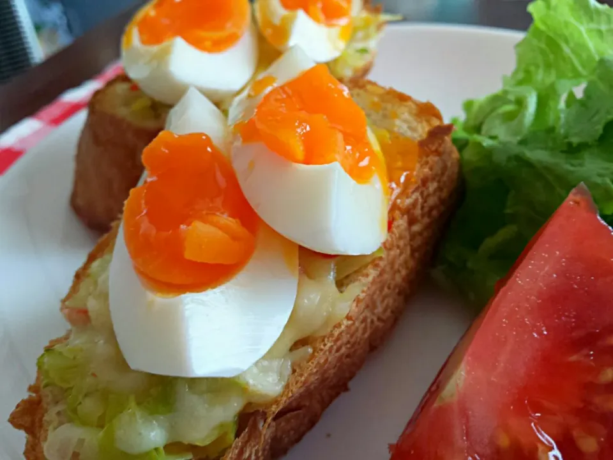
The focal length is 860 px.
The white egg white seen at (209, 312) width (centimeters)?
Probably around 3.4 centimeters.
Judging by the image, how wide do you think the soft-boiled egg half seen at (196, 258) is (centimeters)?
3.4 centimeters or so.
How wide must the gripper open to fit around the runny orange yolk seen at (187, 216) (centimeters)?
Best guess: 2.4 centimeters.
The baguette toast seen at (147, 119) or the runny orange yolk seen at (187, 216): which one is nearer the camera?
The runny orange yolk is nearer the lens.
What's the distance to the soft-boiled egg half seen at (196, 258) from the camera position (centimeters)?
15.2 centimeters.
